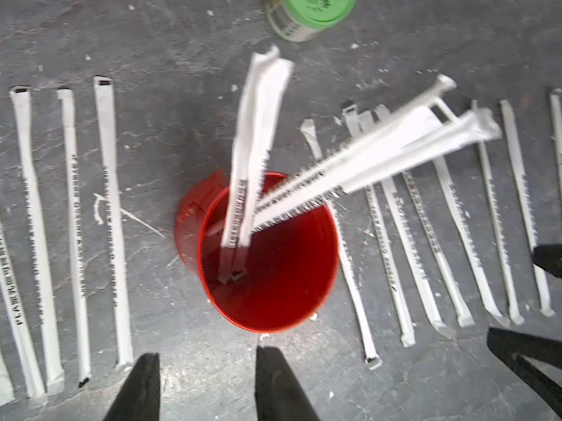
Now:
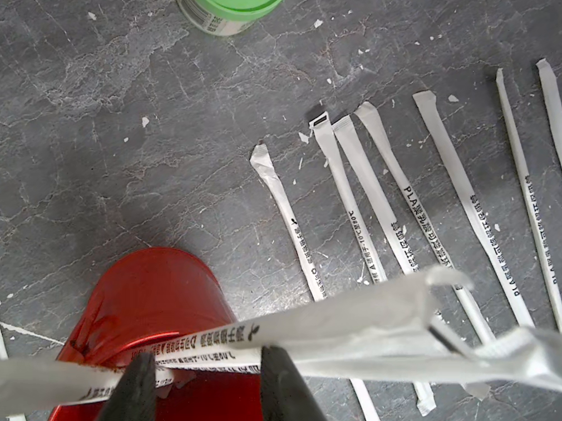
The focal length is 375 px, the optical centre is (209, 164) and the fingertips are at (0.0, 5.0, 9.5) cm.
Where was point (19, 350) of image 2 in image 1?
[128, 229]
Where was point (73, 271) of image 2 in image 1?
[172, 180]
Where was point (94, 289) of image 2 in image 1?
[185, 196]
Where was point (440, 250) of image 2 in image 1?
[426, 220]
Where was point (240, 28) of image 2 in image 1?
[306, 37]
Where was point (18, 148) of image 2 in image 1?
[150, 88]
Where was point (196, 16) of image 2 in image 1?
[280, 24]
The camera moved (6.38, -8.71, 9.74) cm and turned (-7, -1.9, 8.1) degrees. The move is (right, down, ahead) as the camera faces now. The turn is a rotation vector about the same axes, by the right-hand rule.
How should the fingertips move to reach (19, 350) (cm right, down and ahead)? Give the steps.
Match in image 1: (128, 229)
Lens distortion: small
Corrected for the turn = (128, 229) rotated by (7, 1.9, -8.1) degrees = (149, 192)
Disparity in y = 192 - 350 = -158 px
Pixels from centre = 192 - 164 = 28 px
Depth = (focal length * move down - pixels from centre * move ahead) / disparity = (375 * (-8.71) - 28 * 9.74) / (-158) = (-3266.25 - 272.72) / (-158) = -3538.97 / (-158) = 22.4 cm
Right of the camera ≈ -11.3 cm
Down from the camera ≈ 10.4 cm
Offset = (right, down, depth) - fingertips = (-11.3, 10.4, 22.4) - (0.0, 5.0, 9.5) = (-11.3, 5.4, 12.9) cm
Would closing now pinch that exact spot? no
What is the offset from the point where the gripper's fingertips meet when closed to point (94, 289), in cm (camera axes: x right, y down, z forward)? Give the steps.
Match in image 1: (185, 196)
Lens distortion: small
Corrected for the turn = (185, 196) rotated by (7, 1.9, -8.1) degrees = (199, 152)
Disparity in y = 152 - 289 = -137 px
Pixels from centre = 152 - 164 = -12 px
Depth = (focal length * move down - pixels from centre * move ahead) / disparity = (375 * (-8.71) - (-12) * 9.74) / (-137) = (-3266.25 - (-116.88)) / (-137) = -3149.37 / (-137) = 23.0 cm
Right of the camera ≈ -7.1 cm
Down from the camera ≈ 7.2 cm
Offset = (right, down, depth) - fingertips = (-7.1, 7.2, 23.0) - (0.0, 5.0, 9.5) = (-7.1, 2.2, 13.5) cm
Would closing now pinch that exact spot? no
